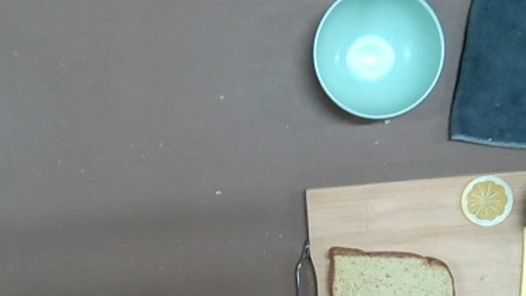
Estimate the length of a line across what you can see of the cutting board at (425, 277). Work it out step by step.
Actual size ≈ 23.6 cm
Edges: (318, 285), (520, 270)
Apparent size = √((520 - 318)² + (285 - 270)²) = 203 px
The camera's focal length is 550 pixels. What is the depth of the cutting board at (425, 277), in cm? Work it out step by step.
Distance = focal length × actual size / apparent size = 550 × 23.6 / 203 = 63.9 cm
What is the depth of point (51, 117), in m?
0.622
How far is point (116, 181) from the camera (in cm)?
63.2
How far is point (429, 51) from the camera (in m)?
0.566
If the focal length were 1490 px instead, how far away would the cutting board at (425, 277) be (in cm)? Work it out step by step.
Distance = focal length × actual size / apparent size = 1490 × 23.6 / 203 = 173.2 cm
